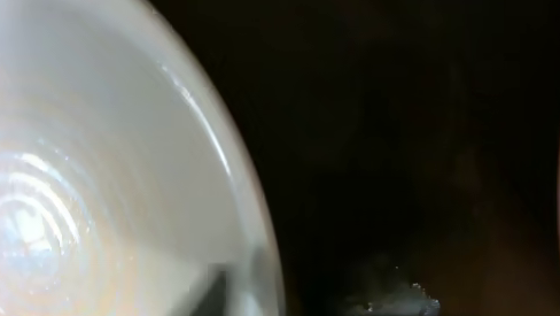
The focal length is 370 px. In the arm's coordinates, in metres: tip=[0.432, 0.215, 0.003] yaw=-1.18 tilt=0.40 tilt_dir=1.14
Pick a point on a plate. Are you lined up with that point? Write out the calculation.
Plate: pixel (68, 226)
Spot straight below the gripper: (264, 272)
Error right in the picture: about -0.067 m
Error up in the picture: about 0.005 m
Picture right, in the arm's axes = (cos(yaw), sin(yaw)) = (cos(-1.18), sin(-1.18)) = (0.381, -0.925)
Picture up, in the arm's axes = (-sin(yaw), cos(yaw)) = (0.925, 0.381)
Move = error right * picture right + error up * picture up = -0.067 * (0.381, -0.925) + 0.005 * (0.925, 0.381) = (-0.021, 0.064) m
Target = tip + move = (0.432, 0.215) + (-0.021, 0.064) = (0.411, 0.279) m
Distance to move = sqrt((-0.021)^2 + 0.064^2) = 0.067 m
Lined up (within 0.02 m)? 0.067 >= 0.02, so no
